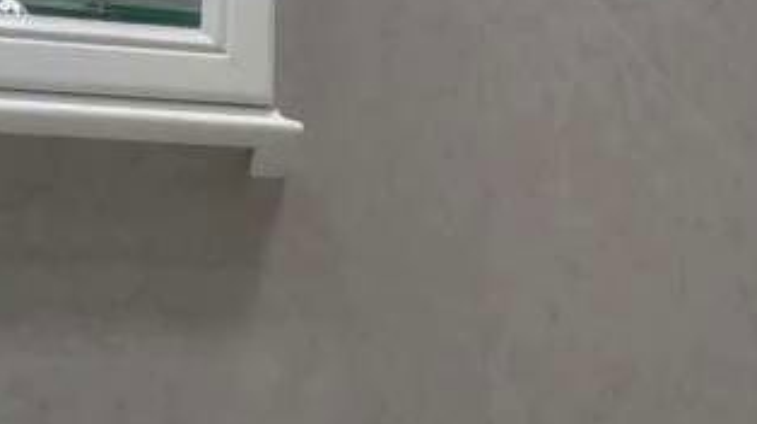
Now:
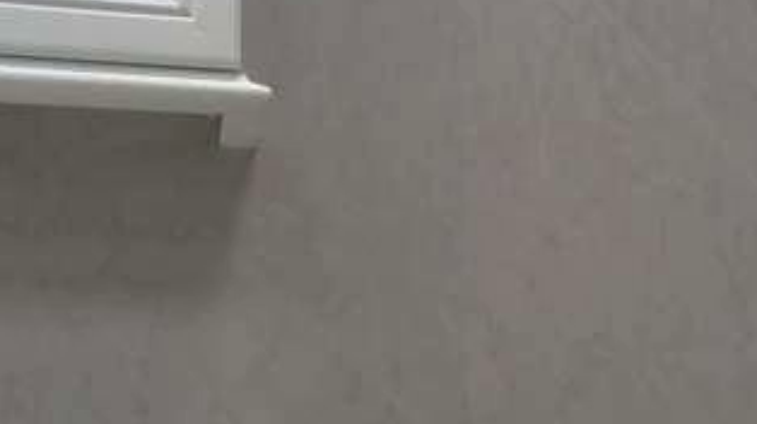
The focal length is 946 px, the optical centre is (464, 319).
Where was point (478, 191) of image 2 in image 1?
[502, 221]
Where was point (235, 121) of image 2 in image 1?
[265, 154]
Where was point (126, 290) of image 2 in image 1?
[158, 317]
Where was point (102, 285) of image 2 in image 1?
[134, 312]
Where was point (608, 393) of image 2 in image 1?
[628, 421]
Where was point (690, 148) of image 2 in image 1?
[711, 179]
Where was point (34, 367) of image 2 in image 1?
[68, 392]
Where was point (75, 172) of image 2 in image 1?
[110, 201]
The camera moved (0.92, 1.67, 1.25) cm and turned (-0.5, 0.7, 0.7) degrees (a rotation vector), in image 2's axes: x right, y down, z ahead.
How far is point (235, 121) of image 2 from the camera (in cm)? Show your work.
Match in image 1: (265, 154)
Lens distortion: small
Without the rotation = (265, 154) rotated by (0.5, -0.7, -0.7) degrees = (251, 148)
Parallax in y = 148 - 121 = 27 px
Pixels from centre = 148 - 319 = -171 px
Depth = (focal length · move down - pixels from centre · move ahead) / parallax = (946 · 1.67 - (-171) · 1.25) / 27 = (1579.82 - (-213.75)) / 27 = 1793.57 / 27 = 66.4 cm
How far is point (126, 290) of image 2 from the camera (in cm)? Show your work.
Match in image 1: (158, 317)
Lens distortion: small
Without the rotation = (158, 317) rotated by (0.5, -0.7, -0.7) degrees = (145, 313)
Parallax in y = 313 - 290 = 23 px
Pixels from centre = 313 - 319 = -6 px
Depth = (focal length · move down - pixels from centre · move ahead) / parallax = (946 · 1.67 - (-6) · 1.25) / 23 = (1579.82 - (-7.5)) / 23 = 1587.32 / 23 = 69.0 cm
